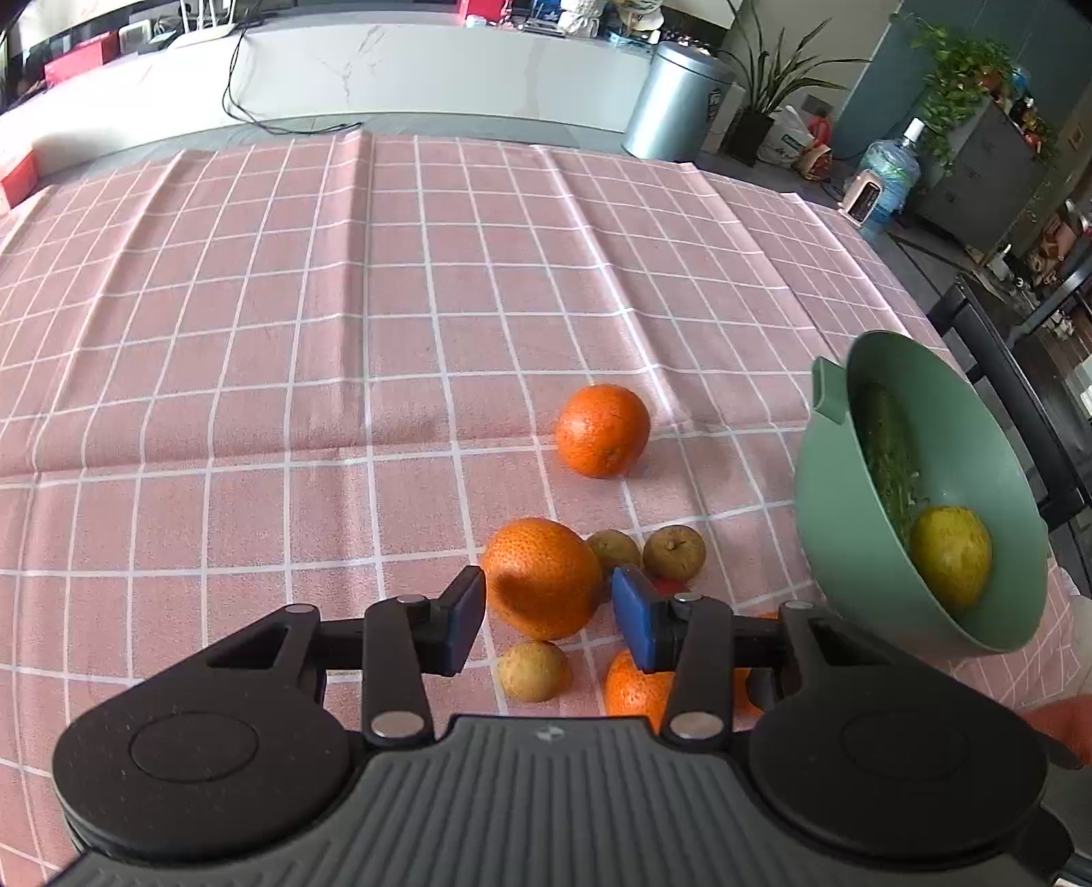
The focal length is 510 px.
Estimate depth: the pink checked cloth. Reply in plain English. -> The pink checked cloth sits 22.7 centimetres from the camera.
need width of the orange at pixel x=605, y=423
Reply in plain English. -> The true width of the orange at pixel x=605, y=423 is 3.9 centimetres.
